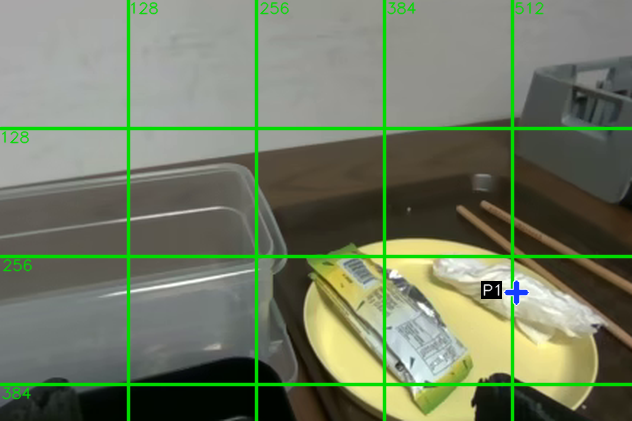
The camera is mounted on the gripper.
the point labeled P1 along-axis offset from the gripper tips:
20.0 cm
